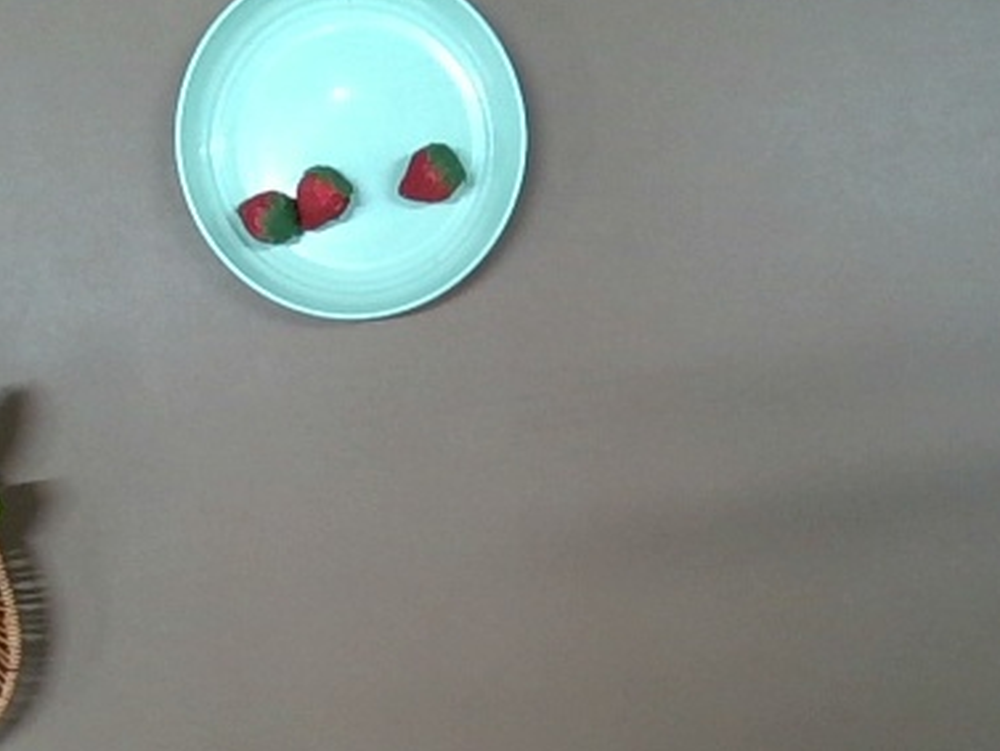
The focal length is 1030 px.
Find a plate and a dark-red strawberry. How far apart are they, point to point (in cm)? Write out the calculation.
Plate: at (346, 65), depth ~ 59.0 cm
Dark-red strawberry: at (269, 216), depth ~ 57.6 cm
Gap in the image plane ~ 10.0 cm
Depth gap = 59.0 - 57.6 = 1.4 cm
Straight-line distance = sqrt(gap in the image plane**2 + depth gap**2) = sqrt(10.0**2 + 1.4**2) = 10.1 cm
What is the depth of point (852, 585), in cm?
64.7
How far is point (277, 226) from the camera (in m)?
0.582
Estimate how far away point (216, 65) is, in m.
0.580
